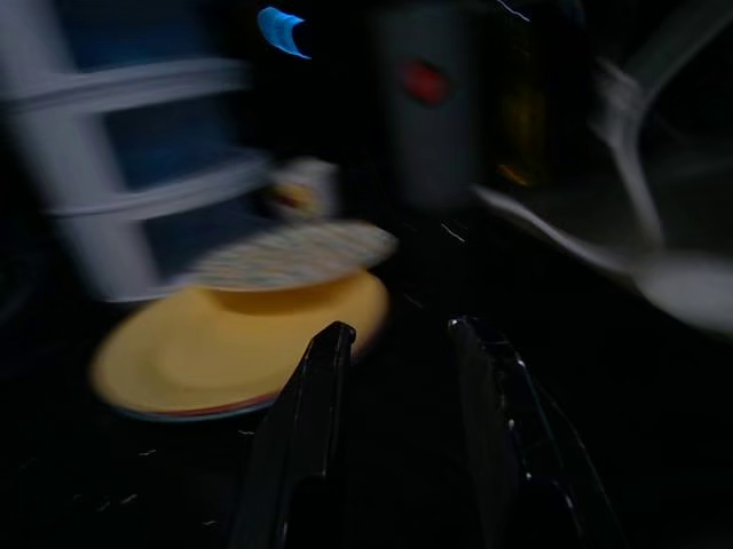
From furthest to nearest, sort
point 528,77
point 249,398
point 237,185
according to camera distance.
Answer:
point 528,77, point 237,185, point 249,398

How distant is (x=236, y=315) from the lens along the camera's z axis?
16.01 inches

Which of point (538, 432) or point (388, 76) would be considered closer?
point (538, 432)

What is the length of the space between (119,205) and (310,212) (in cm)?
22.2

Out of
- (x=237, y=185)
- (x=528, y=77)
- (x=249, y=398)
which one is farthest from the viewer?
(x=528, y=77)

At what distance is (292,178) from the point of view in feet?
1.891

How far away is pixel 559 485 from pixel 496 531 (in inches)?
0.54

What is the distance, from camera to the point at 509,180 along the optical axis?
0.694 meters

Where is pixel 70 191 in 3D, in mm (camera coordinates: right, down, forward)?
(-283, -77, 442)

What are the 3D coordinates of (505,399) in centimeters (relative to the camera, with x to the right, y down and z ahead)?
(2.2, 2.1, 7.6)

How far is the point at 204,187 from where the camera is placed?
1.539ft

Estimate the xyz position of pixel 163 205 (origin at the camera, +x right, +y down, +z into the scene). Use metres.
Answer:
(-0.199, -0.066, 0.453)

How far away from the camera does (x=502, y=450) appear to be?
2.85 inches

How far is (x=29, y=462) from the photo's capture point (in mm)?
294

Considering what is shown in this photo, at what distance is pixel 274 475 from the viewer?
0.065 m

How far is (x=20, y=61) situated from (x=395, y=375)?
402 mm

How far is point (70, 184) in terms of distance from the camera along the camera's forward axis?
43.9 centimetres

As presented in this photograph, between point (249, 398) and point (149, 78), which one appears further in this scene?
point (149, 78)

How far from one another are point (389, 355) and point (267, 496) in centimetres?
26.8

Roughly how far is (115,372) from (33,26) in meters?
0.288

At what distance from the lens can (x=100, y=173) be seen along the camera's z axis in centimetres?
42.8

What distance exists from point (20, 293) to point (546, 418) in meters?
0.460

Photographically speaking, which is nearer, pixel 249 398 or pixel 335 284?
pixel 249 398
